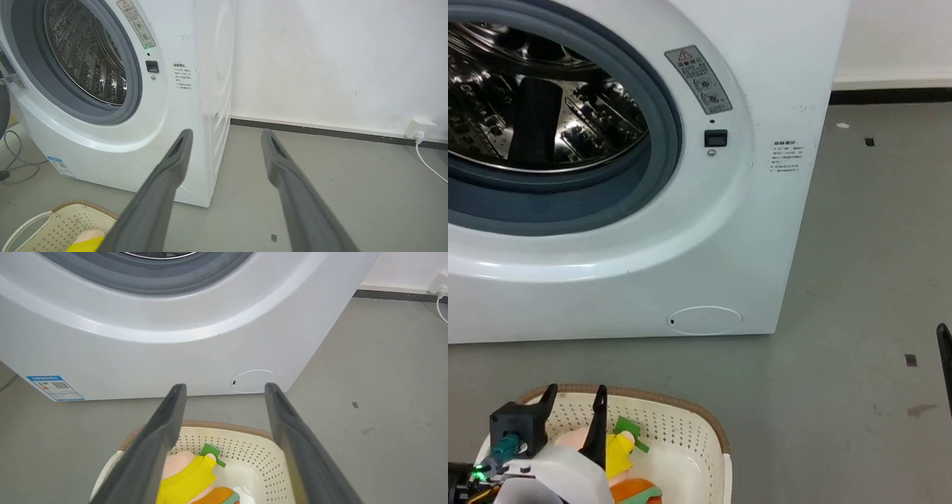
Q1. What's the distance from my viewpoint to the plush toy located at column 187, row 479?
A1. 14.2 inches

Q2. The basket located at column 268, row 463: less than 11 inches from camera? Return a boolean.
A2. false

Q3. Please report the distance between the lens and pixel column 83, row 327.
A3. 12.3 inches

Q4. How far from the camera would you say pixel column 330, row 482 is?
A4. 2.2 inches

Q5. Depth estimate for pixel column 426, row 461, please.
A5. 19.1 inches

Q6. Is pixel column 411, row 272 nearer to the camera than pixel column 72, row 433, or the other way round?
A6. pixel column 72, row 433

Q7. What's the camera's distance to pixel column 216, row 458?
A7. 16.4 inches

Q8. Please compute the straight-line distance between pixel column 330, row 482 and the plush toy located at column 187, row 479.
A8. 14.0 inches

